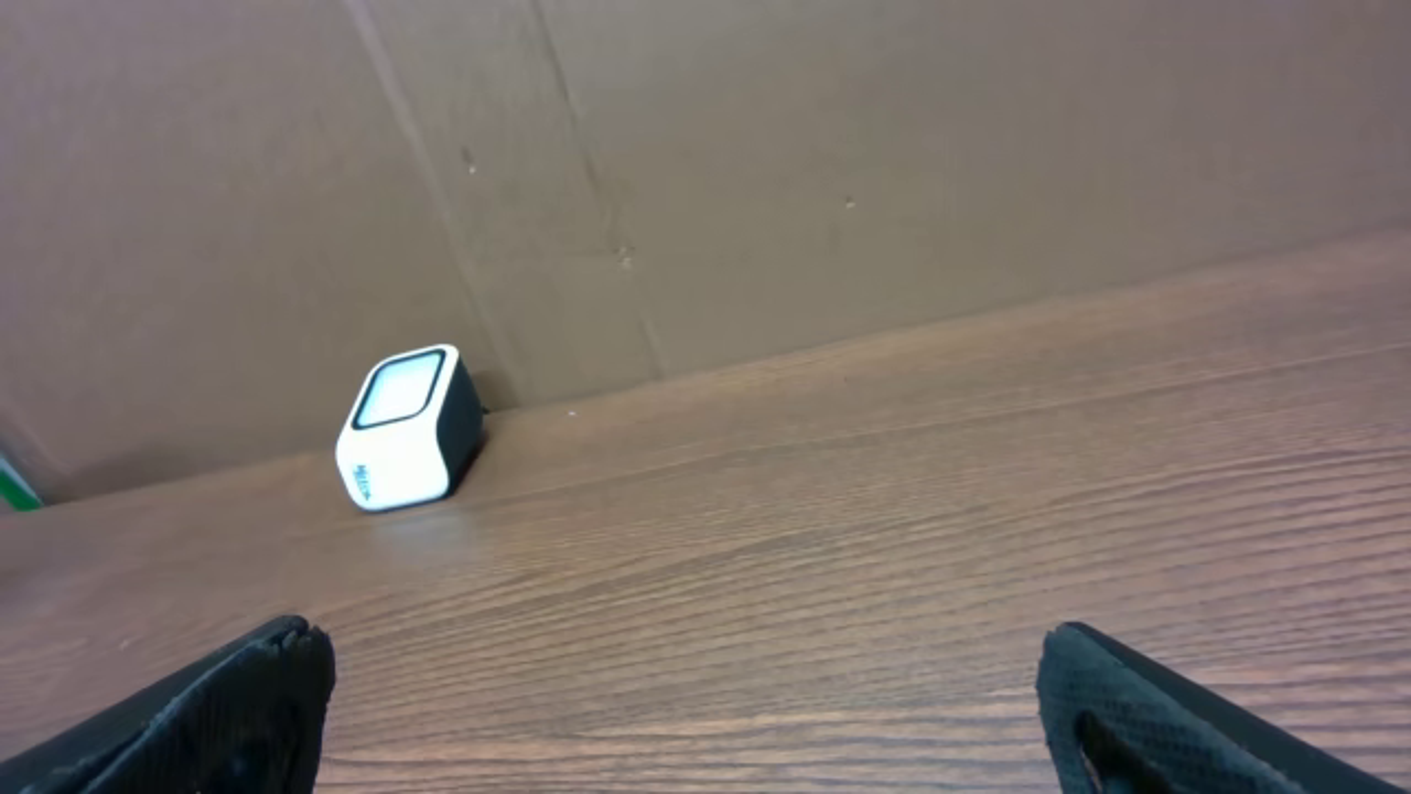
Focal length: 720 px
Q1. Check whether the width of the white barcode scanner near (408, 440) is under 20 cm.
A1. yep

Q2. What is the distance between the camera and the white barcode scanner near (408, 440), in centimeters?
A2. 54.7 cm

